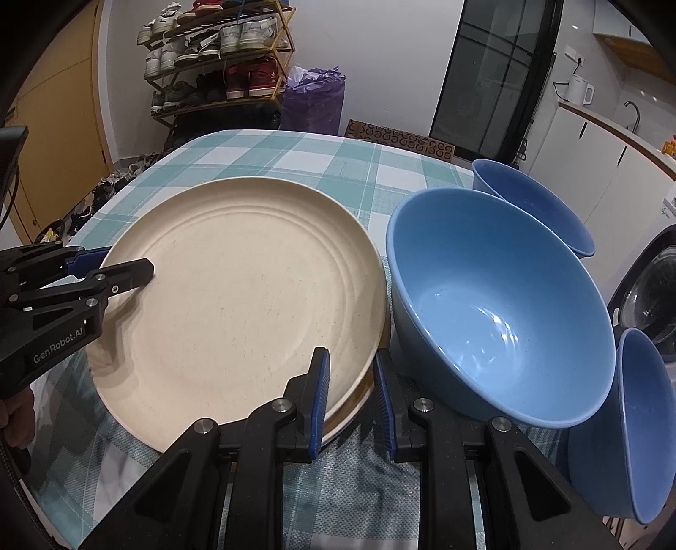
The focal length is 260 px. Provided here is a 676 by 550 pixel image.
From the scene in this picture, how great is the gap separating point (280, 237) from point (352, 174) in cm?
21.1

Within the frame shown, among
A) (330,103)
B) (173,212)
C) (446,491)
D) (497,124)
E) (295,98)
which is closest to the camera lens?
(446,491)

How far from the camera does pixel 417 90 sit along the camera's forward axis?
2.735ft

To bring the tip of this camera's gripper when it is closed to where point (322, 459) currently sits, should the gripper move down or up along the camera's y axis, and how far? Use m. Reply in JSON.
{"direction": "down", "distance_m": 0.059}

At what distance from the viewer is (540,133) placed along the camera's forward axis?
1.217 m

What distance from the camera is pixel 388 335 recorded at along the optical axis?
0.425ft

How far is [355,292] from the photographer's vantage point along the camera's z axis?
0.157 meters

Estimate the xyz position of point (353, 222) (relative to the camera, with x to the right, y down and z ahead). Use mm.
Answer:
(2, -48, 175)

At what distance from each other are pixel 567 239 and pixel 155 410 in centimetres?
42.1

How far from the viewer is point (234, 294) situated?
6.27 inches

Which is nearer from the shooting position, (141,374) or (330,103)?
(141,374)

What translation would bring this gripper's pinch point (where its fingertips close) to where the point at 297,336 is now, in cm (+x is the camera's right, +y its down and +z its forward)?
(-3.2, -1.1, 1.9)

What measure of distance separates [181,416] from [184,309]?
0.071 meters

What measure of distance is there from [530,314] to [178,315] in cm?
26.3

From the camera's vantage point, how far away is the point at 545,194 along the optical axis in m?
0.256

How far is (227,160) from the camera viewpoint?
1.124ft

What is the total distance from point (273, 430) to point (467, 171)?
53.3 cm

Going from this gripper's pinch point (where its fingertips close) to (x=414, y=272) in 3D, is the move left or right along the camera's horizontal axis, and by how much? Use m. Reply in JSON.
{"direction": "right", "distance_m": 0.042}

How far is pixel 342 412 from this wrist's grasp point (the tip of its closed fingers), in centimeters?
2.9

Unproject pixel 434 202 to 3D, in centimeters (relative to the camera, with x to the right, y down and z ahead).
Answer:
(5.6, -6.0, 16.0)

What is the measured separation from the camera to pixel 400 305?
3.99 inches

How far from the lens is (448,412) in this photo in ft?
0.229

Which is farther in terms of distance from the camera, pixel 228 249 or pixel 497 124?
pixel 497 124

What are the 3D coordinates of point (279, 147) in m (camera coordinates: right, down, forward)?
(-0.123, -0.249, 0.385)

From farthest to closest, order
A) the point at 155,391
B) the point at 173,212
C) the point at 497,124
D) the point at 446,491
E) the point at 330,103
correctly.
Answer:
the point at 497,124
the point at 330,103
the point at 173,212
the point at 155,391
the point at 446,491

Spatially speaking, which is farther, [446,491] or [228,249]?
[228,249]

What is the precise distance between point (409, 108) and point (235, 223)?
109.9 cm
